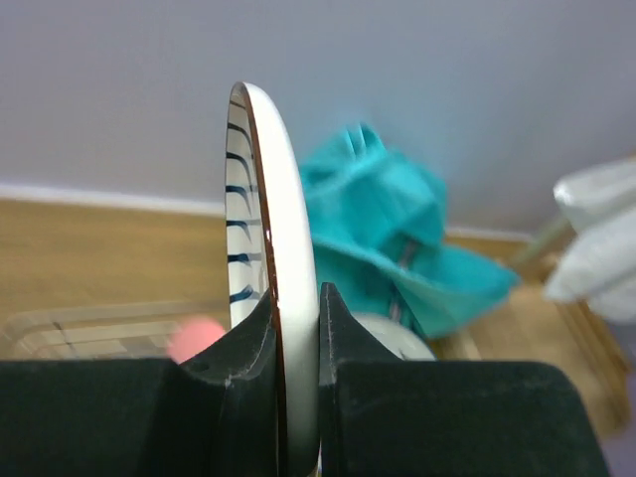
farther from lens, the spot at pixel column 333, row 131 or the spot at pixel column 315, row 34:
The spot at pixel column 333, row 131.
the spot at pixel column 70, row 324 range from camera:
460 millimetres.
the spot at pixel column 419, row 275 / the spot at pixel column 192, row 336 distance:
336 millimetres.
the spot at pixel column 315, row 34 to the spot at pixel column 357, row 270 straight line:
278 millimetres.
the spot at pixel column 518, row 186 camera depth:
608 millimetres.
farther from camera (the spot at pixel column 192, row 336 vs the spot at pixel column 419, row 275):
The spot at pixel column 419, row 275.
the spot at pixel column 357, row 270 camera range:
508 millimetres.
